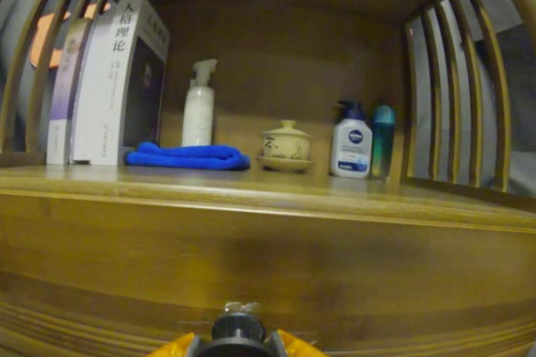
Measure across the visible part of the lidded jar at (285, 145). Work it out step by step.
True span ≈ 6.8 cm
Edge pixels: (261, 143), (310, 148)
Apparent span = √((310 − 261)² + (148 − 143)²) = 49 px
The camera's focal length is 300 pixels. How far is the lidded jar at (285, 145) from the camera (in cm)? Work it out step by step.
Distance from the camera = focal length × true span / apparent span = 300 × 6.8 / 49 = 41.6 cm
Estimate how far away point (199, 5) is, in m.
0.412
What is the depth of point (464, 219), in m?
0.140
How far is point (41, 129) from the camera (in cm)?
32.2
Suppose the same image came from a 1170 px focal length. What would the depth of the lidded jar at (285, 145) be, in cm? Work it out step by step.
Distance from the camera = focal length × true span / apparent span = 1170 × 6.8 / 49 = 162.4 cm
